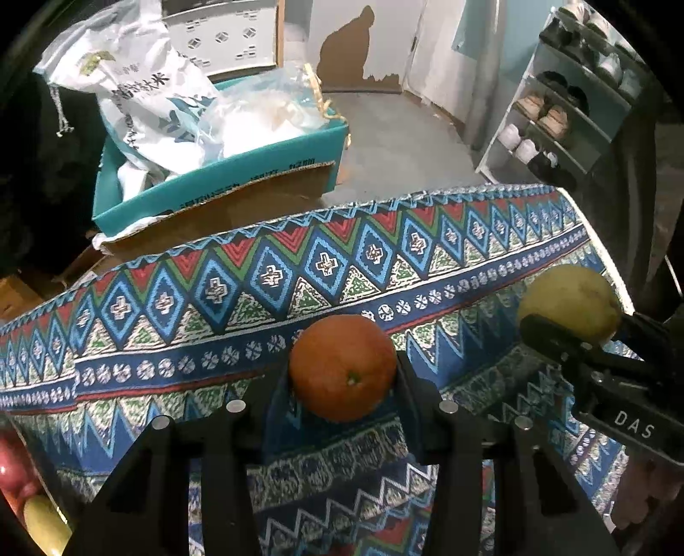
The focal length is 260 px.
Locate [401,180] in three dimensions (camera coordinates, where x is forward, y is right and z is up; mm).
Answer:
(831, 209, 370)

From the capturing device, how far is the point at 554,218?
251 millimetres

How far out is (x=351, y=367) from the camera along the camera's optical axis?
0.091 metres

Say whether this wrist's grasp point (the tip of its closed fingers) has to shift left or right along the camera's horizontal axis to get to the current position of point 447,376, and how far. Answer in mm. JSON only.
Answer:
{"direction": "right", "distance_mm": 74}

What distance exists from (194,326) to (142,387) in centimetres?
5.2

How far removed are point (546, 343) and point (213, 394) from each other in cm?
18.4

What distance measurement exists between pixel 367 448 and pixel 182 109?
1.364 feet

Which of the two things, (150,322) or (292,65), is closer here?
(150,322)

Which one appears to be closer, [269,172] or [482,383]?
[482,383]

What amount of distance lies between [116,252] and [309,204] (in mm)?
294

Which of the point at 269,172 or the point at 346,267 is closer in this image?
the point at 346,267

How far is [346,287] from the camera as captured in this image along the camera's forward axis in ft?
0.559

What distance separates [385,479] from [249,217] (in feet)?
1.107

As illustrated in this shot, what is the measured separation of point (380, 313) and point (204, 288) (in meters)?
0.115

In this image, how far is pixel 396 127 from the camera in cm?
104.2

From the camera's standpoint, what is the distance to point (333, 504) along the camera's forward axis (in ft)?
0.369

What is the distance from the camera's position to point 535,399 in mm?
161

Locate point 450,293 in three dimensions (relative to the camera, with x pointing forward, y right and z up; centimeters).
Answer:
(18.6, 8.3, -0.4)

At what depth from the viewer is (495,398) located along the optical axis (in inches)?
6.29

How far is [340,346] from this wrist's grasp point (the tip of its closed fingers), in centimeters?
3.9

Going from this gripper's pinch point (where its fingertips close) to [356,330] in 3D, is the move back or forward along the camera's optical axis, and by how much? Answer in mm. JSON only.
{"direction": "back", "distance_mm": 31}

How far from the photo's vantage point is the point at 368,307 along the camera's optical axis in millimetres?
170

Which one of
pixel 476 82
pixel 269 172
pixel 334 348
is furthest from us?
pixel 476 82

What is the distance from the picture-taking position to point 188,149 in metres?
0.270

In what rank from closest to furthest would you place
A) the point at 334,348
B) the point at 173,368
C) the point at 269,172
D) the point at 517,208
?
the point at 334,348 < the point at 173,368 < the point at 517,208 < the point at 269,172

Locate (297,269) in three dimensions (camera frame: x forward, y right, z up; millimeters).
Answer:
(165, -27, 12)

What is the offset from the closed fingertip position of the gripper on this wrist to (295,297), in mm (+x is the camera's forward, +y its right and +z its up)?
(31, -28, 29)
